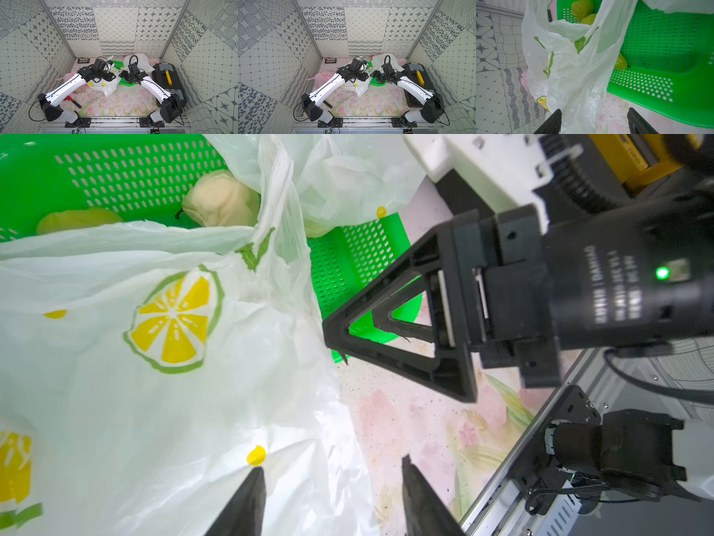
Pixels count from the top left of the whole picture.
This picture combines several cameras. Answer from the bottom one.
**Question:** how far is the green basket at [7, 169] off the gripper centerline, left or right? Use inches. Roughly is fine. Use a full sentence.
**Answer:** Lining my fingers up with the green basket at [7, 169] takes a sideways move of 11 inches left.

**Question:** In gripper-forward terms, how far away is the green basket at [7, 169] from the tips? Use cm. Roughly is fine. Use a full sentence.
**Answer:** The gripper's remaining advance to be level with the green basket at [7, 169] is 20 centimetres.

